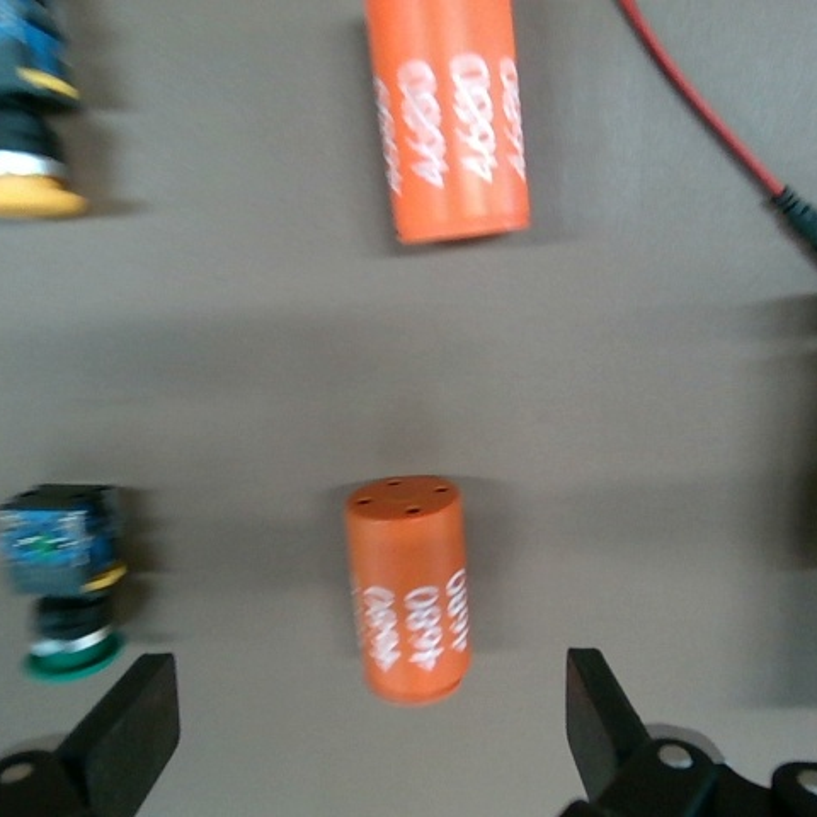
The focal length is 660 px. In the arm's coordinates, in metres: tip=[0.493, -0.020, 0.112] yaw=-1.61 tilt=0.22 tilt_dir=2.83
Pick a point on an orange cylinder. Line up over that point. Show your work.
Orange cylinder: at (439, 51)
Where the gripper would land: (402, 514)
Error right in the picture: about 0.016 m
Error up in the picture: about 0.154 m
Picture right, in the arm's axes = (cos(yaw), sin(yaw)) = (cos(-1.61), sin(-1.61)) = (-0.039, -0.999)
Picture up, in the arm's axes = (-sin(yaw), cos(yaw)) = (0.999, -0.039)
Move = error right * picture right + error up * picture up = 0.016 * (-0.039, -0.999) + 0.154 * (0.999, -0.039) = (0.153, -0.022) m
Target = tip + move = (0.493, -0.020) + (0.153, -0.022) = (0.646, -0.042) m
Length of the move = sqrt(0.153^2 + (-0.022)^2) = 0.155 m
Lined up before the move (within 0.02 m)? 0.155 >= 0.02, so no
